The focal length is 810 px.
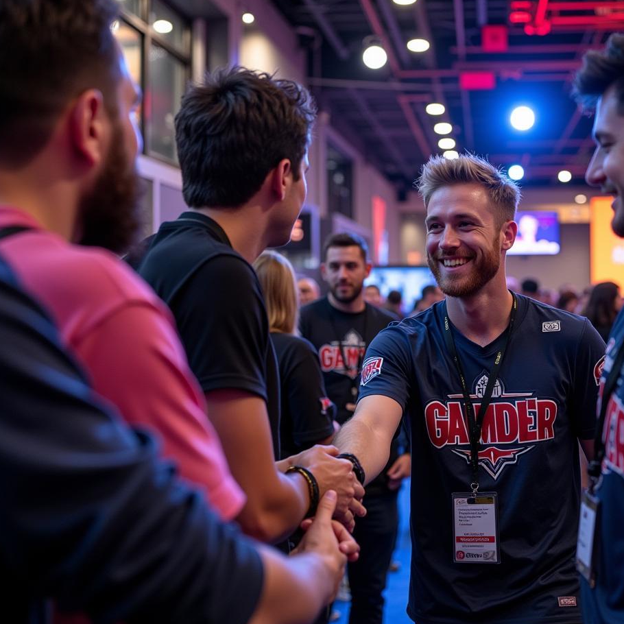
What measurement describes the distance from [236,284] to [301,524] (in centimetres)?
55

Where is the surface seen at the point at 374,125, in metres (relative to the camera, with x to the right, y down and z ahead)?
(1.26, -3.79, 16.56)

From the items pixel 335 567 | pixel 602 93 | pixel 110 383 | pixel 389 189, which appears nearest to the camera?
pixel 110 383

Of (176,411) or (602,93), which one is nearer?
(176,411)

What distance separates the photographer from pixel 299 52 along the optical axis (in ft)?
38.6

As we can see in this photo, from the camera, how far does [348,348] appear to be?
14.9 ft

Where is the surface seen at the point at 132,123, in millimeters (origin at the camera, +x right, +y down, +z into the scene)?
(-237, -248, 1078)

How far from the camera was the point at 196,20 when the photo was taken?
8.98 metres

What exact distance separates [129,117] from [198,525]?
540 millimetres

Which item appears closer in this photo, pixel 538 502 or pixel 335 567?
pixel 335 567

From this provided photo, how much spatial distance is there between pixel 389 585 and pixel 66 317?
5.04m

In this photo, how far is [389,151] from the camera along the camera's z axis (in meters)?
19.5

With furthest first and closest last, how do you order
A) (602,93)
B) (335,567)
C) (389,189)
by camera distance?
1. (389,189)
2. (602,93)
3. (335,567)

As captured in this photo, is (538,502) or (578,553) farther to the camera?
(538,502)

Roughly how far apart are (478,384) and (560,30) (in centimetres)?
920

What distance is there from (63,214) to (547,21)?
922 centimetres

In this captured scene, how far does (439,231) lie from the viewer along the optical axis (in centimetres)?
254

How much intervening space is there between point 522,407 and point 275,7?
9301 millimetres

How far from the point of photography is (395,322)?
263 cm

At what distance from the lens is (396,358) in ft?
7.82

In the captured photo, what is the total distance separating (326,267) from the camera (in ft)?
16.2

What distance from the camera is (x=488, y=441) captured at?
225cm

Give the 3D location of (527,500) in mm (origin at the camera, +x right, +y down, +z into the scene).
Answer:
(587, 515, 2204)
